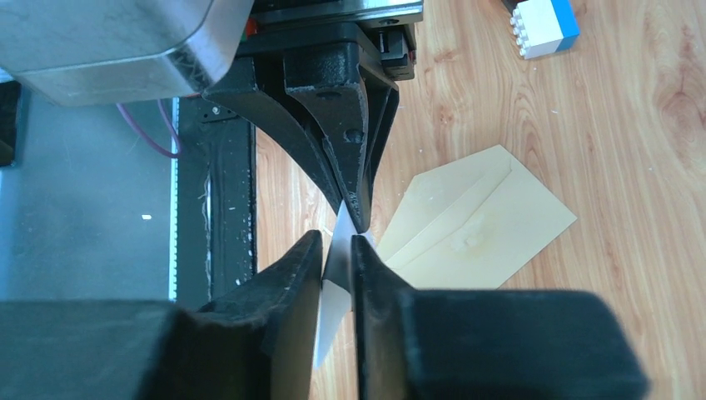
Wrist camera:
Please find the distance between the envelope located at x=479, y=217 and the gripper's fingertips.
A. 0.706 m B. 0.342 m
B

